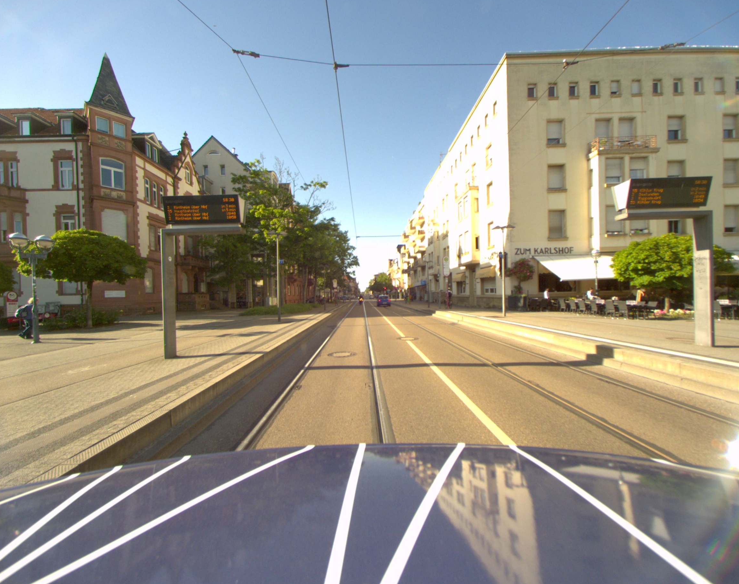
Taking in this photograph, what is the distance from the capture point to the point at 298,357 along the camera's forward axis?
8.00 m

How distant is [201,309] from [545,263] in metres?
30.5

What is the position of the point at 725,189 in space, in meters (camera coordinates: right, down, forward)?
(25.59, -7.35, 21.80)

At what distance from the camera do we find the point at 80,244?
1406cm

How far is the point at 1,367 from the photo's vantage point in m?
7.43

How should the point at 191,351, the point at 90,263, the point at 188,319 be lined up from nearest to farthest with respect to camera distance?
the point at 191,351, the point at 90,263, the point at 188,319

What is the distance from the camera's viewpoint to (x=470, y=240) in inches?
1067

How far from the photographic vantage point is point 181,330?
1426 centimetres

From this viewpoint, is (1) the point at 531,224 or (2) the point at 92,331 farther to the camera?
(1) the point at 531,224

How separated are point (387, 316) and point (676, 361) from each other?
1645cm

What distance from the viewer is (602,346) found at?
7033 millimetres

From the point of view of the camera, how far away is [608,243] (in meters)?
20.8

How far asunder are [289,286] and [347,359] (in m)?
41.2

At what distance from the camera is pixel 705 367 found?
16.5ft

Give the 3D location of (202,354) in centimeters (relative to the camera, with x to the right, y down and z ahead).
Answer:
(-433, 160, 741)

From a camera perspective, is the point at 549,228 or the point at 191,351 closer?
the point at 191,351

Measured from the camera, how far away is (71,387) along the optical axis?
15.9 feet

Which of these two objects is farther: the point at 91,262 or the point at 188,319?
the point at 188,319

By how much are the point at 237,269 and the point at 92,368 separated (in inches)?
1065

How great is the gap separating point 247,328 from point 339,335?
14.6ft

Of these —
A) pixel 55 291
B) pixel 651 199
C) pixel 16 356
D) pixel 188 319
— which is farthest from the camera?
pixel 55 291

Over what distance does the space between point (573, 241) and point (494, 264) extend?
214 inches

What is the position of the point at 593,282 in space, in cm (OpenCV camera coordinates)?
(1616, -64, 2155)
